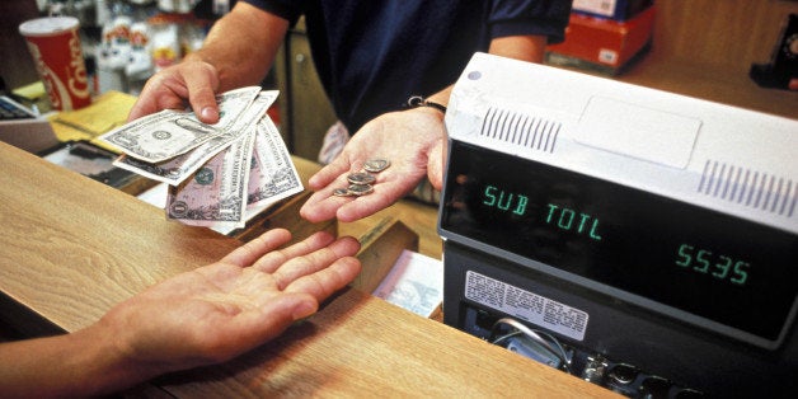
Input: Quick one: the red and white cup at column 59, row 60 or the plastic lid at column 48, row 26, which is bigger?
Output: the red and white cup
